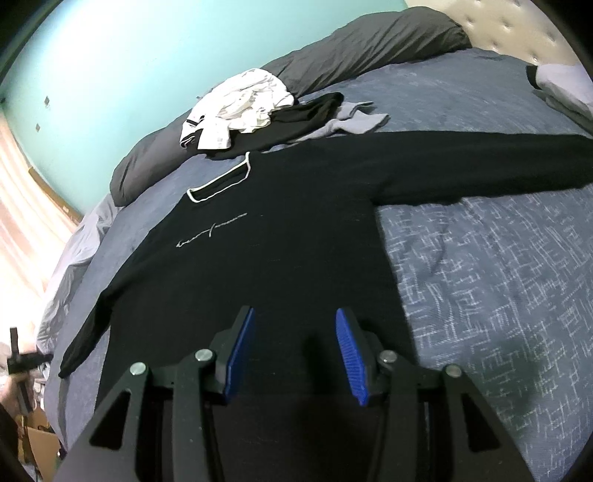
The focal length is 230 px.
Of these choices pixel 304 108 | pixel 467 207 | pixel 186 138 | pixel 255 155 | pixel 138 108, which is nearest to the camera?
pixel 467 207

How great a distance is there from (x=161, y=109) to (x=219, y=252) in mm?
1158

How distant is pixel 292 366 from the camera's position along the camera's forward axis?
0.148 m

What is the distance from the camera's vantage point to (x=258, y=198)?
30.3cm

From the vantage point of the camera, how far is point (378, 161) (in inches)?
8.80

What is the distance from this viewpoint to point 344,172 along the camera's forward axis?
0.234 metres

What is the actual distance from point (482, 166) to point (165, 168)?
1024 mm

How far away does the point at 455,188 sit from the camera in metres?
0.167

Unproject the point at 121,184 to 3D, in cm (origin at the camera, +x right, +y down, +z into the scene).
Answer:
(-89.6, -36.1, 87.4)

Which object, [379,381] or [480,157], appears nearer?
[379,381]

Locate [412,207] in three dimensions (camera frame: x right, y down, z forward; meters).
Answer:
(0.110, -0.045, 0.194)

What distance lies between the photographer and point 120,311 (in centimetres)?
30.4

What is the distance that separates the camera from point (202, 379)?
2.54 inches

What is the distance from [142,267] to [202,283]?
203 mm

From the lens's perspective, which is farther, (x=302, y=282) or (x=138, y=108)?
(x=138, y=108)

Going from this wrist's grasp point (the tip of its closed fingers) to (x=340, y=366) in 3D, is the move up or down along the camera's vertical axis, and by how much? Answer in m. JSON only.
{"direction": "down", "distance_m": 0.037}

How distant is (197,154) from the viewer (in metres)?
0.766

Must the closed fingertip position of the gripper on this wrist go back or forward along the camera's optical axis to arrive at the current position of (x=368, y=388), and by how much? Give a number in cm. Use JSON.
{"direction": "back", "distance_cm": 6.7}

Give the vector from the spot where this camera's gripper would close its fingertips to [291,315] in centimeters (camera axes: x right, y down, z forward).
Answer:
(-0.5, 1.1, 4.3)

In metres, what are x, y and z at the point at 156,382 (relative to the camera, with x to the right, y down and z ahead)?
(-0.050, 0.046, 0.061)

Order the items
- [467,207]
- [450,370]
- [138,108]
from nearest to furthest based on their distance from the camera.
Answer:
1. [450,370]
2. [467,207]
3. [138,108]

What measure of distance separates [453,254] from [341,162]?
163 mm

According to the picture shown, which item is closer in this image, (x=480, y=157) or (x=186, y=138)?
(x=480, y=157)

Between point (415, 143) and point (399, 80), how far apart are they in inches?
16.36

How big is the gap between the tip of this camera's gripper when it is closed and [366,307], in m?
0.053

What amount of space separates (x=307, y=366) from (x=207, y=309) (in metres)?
0.124

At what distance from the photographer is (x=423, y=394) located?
60 mm
